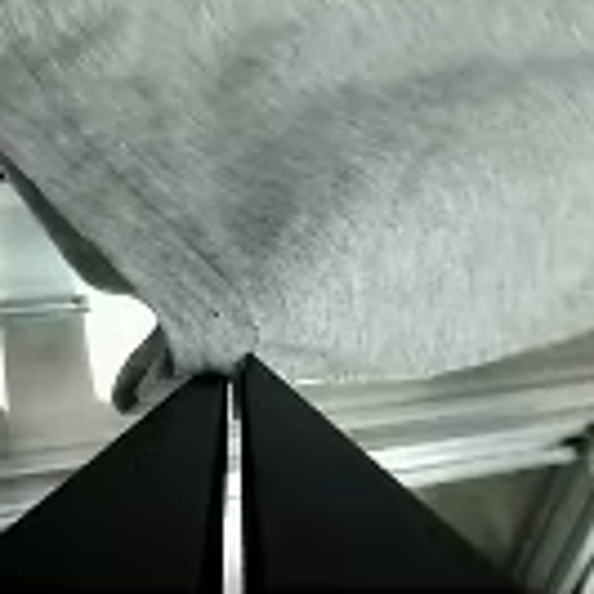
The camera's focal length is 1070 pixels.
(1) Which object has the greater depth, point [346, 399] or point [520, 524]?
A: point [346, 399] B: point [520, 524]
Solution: B
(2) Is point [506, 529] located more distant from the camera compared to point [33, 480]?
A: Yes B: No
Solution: A
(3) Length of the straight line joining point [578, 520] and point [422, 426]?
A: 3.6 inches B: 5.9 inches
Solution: A
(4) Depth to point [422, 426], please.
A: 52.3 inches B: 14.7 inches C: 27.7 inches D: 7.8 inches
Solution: B
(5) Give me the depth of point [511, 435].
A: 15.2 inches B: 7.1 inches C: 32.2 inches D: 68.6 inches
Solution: A
